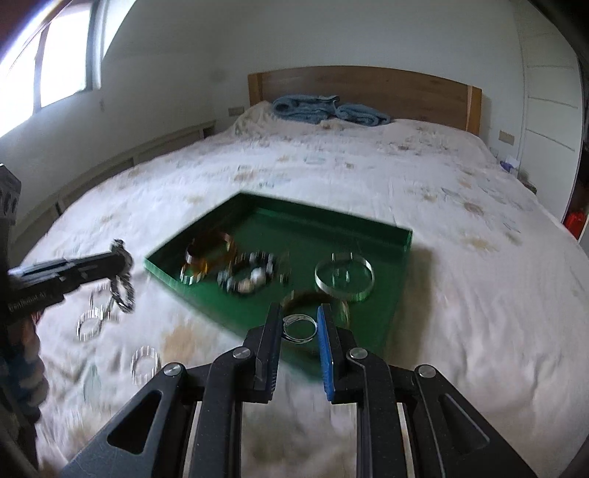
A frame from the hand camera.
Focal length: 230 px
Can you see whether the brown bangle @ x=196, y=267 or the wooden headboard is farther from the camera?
the wooden headboard
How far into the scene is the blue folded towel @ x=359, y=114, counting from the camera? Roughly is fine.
117 cm
